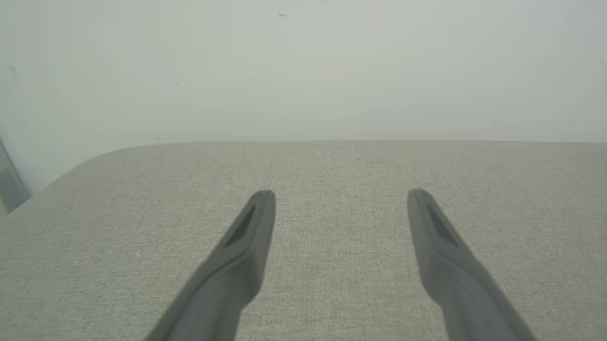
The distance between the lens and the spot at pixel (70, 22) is 64 cm.
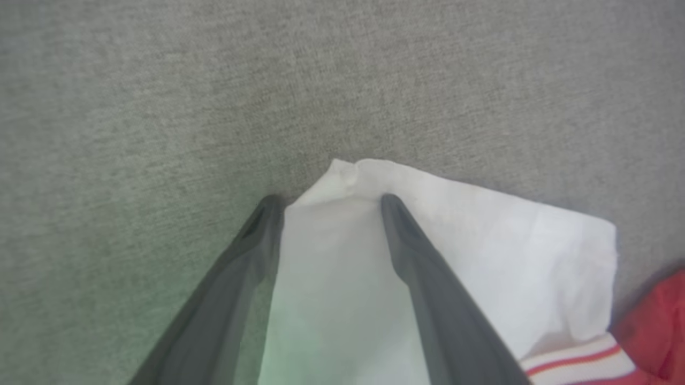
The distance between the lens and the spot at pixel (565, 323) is 11 cm.
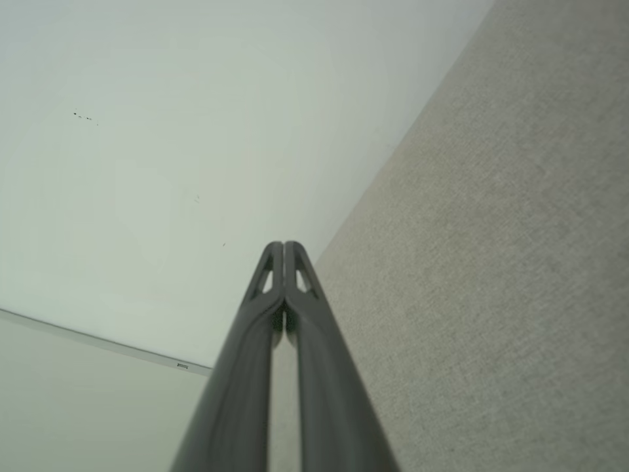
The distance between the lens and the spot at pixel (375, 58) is 51 cm.
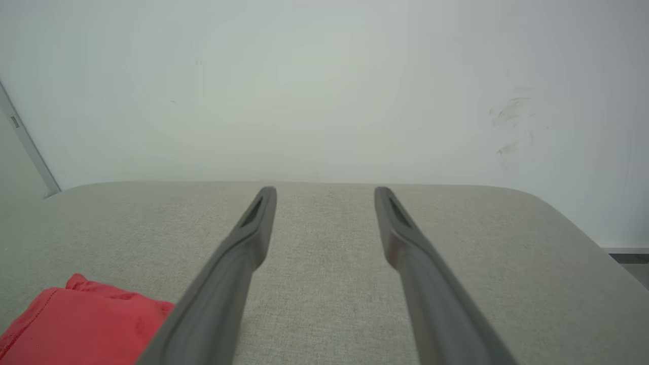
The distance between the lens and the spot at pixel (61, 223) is 43 cm.
